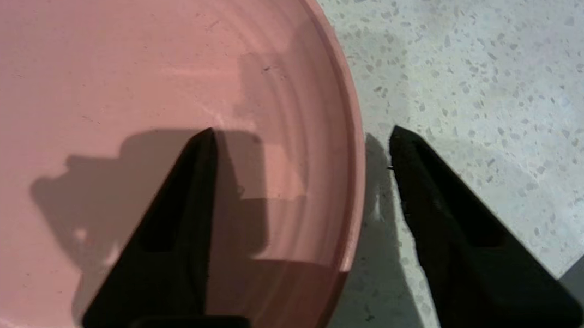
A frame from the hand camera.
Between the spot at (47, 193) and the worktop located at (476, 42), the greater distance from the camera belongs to the worktop located at (476, 42).
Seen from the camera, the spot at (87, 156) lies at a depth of 12.2 centimeters.
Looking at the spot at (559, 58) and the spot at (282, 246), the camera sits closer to the spot at (282, 246).
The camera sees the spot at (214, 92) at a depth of 13.0 centimeters.
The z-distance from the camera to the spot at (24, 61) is 12.2 centimeters.
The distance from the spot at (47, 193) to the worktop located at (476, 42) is 17.3 centimeters.
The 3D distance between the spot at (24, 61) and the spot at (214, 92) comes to 6.8 centimeters.
